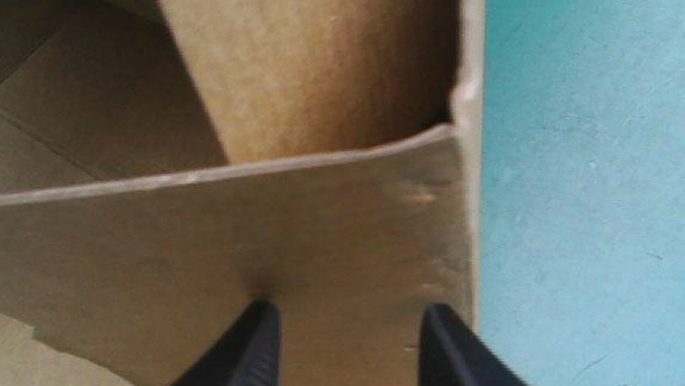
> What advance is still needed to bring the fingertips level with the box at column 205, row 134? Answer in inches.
7.6 in
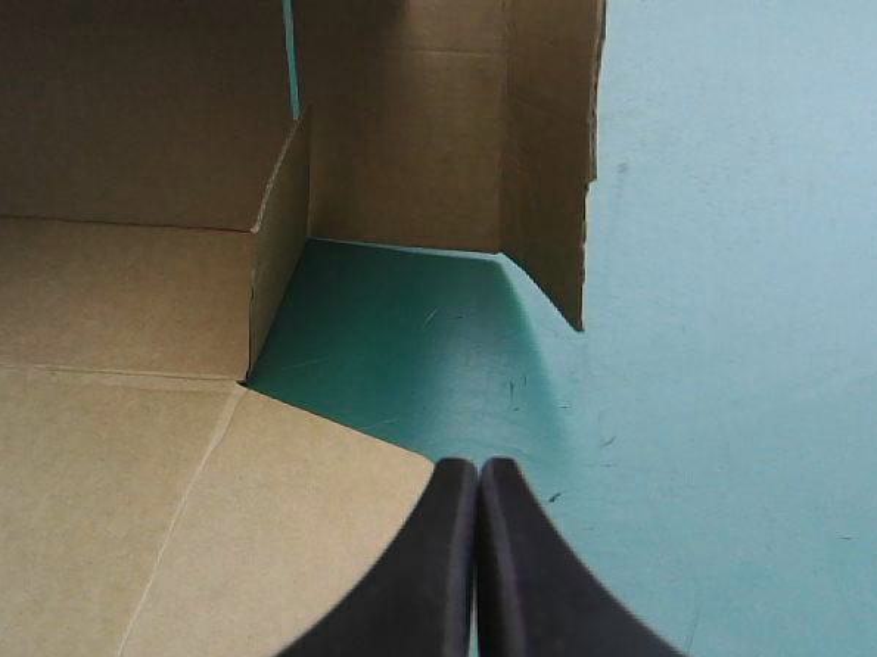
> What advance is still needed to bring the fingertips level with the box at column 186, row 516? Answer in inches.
5.0 in
